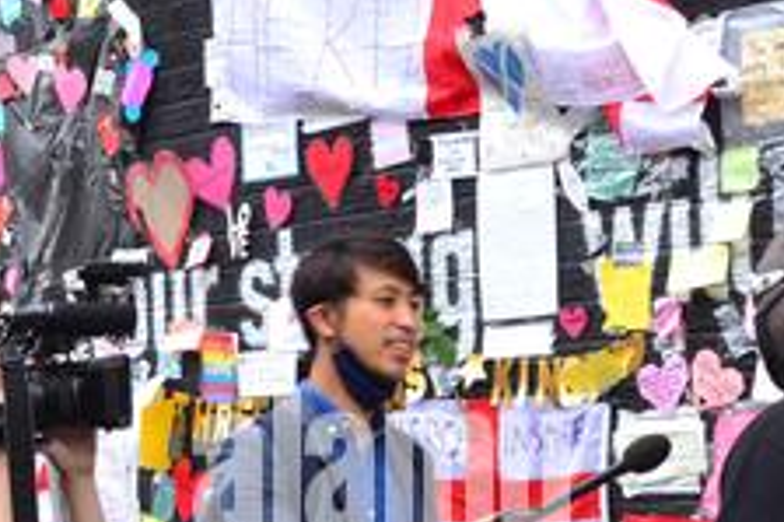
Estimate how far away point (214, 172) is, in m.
5.293
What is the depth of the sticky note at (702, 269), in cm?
423.0
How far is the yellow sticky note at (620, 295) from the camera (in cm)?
438.3
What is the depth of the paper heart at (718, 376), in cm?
421.5
